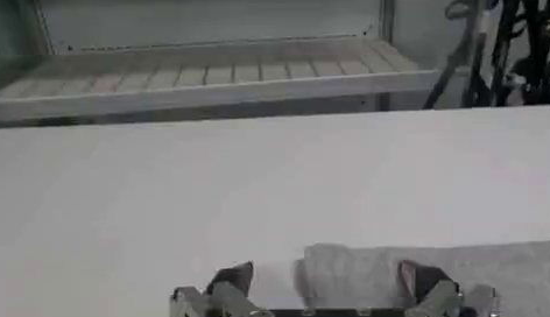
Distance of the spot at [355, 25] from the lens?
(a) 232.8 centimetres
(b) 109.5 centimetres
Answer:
b
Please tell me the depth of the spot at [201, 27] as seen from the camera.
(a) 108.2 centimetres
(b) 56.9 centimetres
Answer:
a
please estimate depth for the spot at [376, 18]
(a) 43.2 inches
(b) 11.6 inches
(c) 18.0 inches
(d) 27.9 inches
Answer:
a
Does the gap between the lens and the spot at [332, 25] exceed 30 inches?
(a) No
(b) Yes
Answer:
b
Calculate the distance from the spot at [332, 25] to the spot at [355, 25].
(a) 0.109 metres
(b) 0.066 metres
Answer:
b
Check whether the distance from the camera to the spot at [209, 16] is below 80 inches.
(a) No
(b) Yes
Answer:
b
